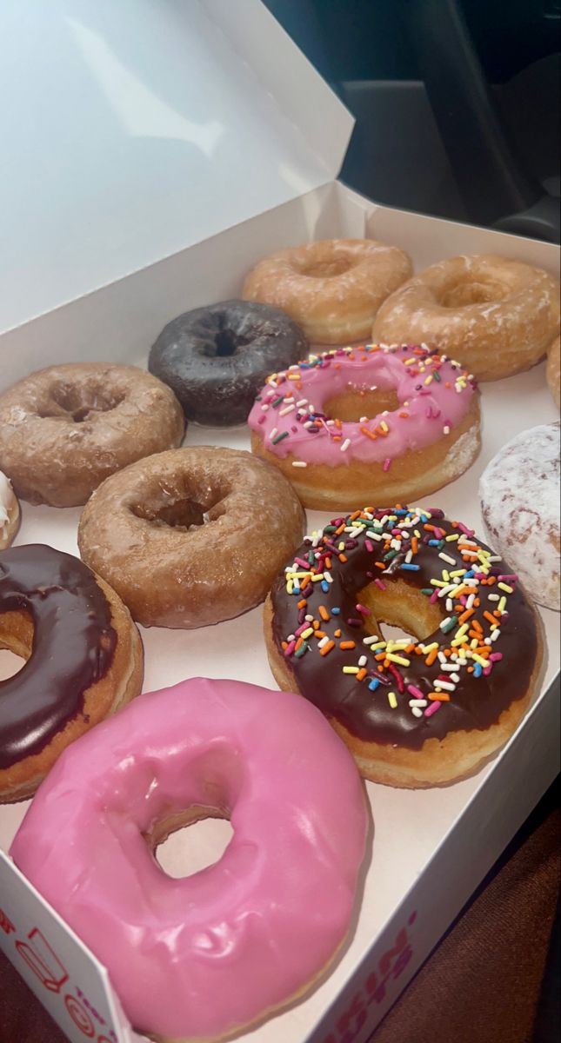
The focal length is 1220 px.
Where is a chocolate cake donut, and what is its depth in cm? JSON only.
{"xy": [223, 356], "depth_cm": 57.3}
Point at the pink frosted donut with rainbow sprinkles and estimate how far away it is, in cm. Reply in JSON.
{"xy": [367, 423], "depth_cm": 51.7}
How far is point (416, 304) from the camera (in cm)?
58.2
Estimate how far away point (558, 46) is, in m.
0.63
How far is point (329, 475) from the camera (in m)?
0.51
